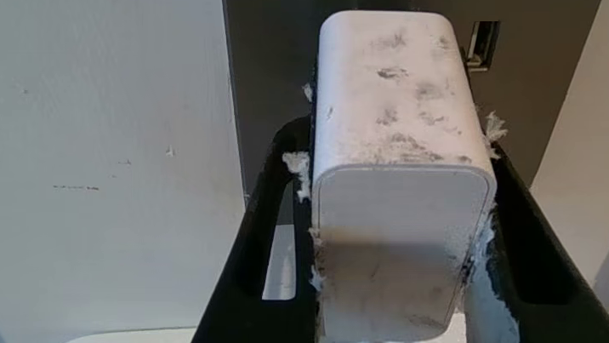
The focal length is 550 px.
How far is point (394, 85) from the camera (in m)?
0.10
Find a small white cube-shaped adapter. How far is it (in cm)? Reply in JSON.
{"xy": [405, 183], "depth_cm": 8.7}
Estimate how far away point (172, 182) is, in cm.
15.8
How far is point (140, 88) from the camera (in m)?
0.14
